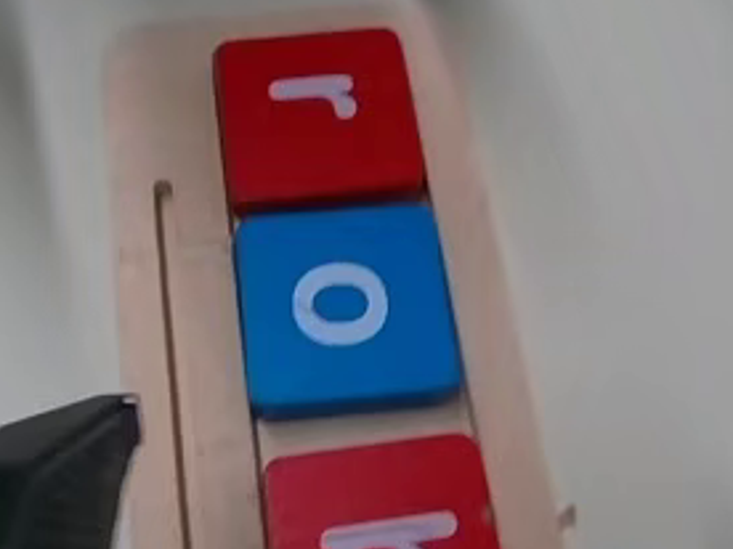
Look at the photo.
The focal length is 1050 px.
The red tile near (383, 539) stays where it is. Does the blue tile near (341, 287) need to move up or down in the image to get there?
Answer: Down
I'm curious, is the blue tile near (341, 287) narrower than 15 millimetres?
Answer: No
